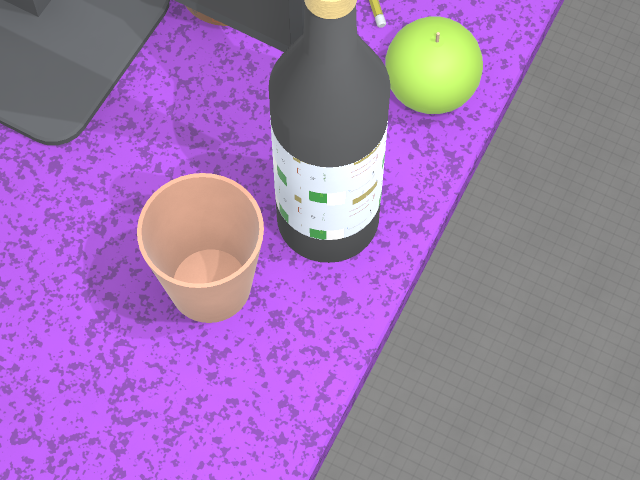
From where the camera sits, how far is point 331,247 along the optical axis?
1021 mm

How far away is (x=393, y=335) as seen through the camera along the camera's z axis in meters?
2.01

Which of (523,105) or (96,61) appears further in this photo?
(523,105)

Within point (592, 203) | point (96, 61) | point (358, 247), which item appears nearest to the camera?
point (358, 247)

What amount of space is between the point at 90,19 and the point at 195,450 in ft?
1.17

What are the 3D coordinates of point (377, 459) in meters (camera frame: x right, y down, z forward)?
(0.078, 0.296, 1.934)

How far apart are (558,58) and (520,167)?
0.20m

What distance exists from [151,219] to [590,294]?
3.869 feet

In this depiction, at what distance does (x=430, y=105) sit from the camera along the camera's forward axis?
1058 millimetres

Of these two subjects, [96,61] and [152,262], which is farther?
[96,61]

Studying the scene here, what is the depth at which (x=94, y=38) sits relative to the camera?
1.11 meters

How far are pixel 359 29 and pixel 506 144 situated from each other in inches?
40.80

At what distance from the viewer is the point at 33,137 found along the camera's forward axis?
108.1 centimetres

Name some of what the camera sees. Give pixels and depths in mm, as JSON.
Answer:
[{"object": "bottle", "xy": [328, 135], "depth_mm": 874}]

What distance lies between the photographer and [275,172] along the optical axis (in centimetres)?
97.3

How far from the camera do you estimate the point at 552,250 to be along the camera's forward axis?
6.770 ft

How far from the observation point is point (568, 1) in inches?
88.26

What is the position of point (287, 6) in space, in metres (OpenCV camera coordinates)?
(-0.020, -0.146, 0.894)
